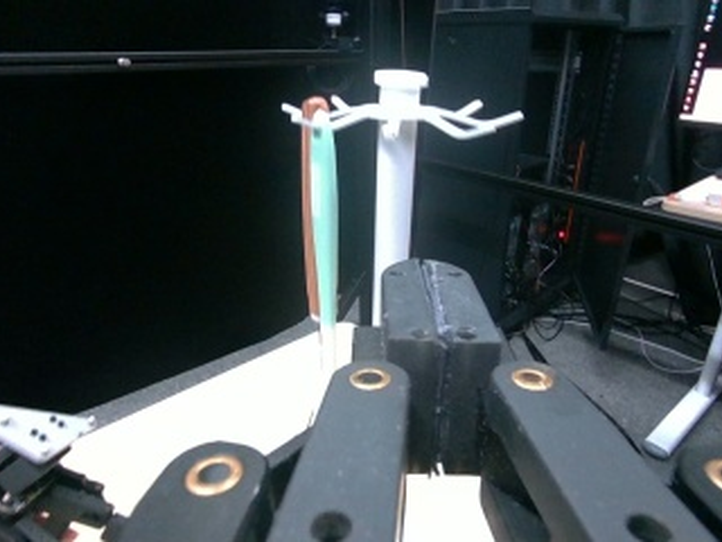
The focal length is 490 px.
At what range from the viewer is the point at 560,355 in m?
1.812

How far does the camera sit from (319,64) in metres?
1.433

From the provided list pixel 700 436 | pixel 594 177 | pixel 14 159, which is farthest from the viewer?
pixel 594 177

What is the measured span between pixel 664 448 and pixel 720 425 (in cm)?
28.0

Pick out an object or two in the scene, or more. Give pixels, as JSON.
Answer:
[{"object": "mint utensil", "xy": [321, 213]}]

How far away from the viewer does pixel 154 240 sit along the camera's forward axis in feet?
4.444

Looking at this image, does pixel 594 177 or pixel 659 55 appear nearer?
pixel 659 55

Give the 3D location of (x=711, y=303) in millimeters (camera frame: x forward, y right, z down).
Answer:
(1868, 1381, 129)

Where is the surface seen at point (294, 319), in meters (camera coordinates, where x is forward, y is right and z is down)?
(1.792, -0.240, 0.176)

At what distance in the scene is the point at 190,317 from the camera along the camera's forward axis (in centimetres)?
151.1

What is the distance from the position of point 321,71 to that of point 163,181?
0.580 metres

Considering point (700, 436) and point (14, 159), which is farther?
point (700, 436)

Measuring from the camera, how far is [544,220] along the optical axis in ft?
6.621

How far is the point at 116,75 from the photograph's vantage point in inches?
45.44

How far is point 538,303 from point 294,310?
1.000 metres

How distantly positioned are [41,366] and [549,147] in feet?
6.119

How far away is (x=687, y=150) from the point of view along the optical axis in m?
1.666

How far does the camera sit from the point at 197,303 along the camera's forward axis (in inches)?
59.43
